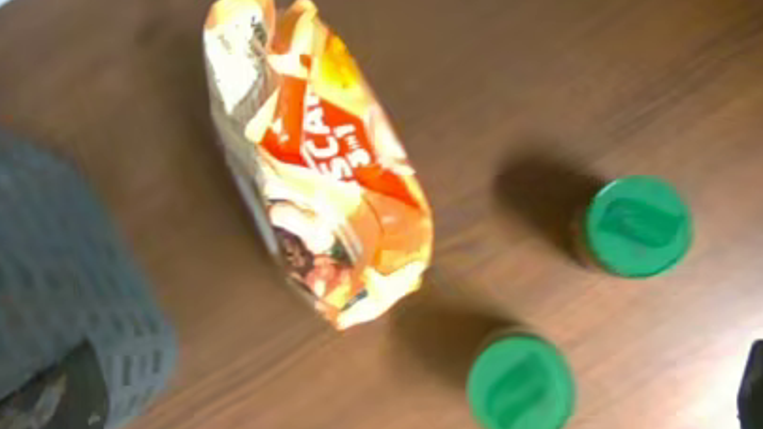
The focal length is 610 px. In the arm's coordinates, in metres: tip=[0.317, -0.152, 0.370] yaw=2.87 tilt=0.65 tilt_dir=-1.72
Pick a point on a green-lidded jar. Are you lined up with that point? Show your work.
Green-lidded jar: at (520, 377)
Where the gripper would land if lowered straight down: (474, 301)
Error right in the image: about 0.030 m
Error up in the image: about -0.043 m
Image right, in the arm's axes = (cos(yaw), sin(yaw)) = (cos(2.87), sin(2.87)) = (-0.963, 0.268)
Image up, in the arm's axes = (-sin(yaw), cos(yaw)) = (-0.268, -0.963)
Move = error right * image right + error up * image up = 0.030 * (-0.963, 0.268) + (-0.043) * (-0.268, -0.963) = (-0.017, 0.049) m
Goal = tip + move = (0.317, -0.152) + (-0.017, 0.049) = (0.300, -0.103) m
Length of the move = sqrt((-0.017)^2 + 0.049^2) = 0.052 m
Lined up (within 0.02 m)? 0.052 >= 0.02, so no
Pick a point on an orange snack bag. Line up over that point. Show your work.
Orange snack bag: at (298, 79)
Where the gripper would land if lowered straight down: (474, 301)
Error right in the image: about -0.099 m
Error up in the image: about 0.129 m
Image right, in the arm's axes = (cos(yaw), sin(yaw)) = (cos(2.87), sin(2.87)) = (-0.963, 0.268)
Image up, in the arm's axes = (-sin(yaw), cos(yaw)) = (-0.268, -0.963)
Move = error right * image right + error up * image up = -0.099 * (-0.963, 0.268) + 0.129 * (-0.268, -0.963) = (0.061, -0.151) m
Goal = tip + move = (0.317, -0.152) + (0.061, -0.151) = (0.378, -0.303) m
Length of the move = sqrt(0.061^2 + (-0.151)^2) = 0.163 m
Lined up to begin with (within 0.02 m)? 0.163 >= 0.02, so no
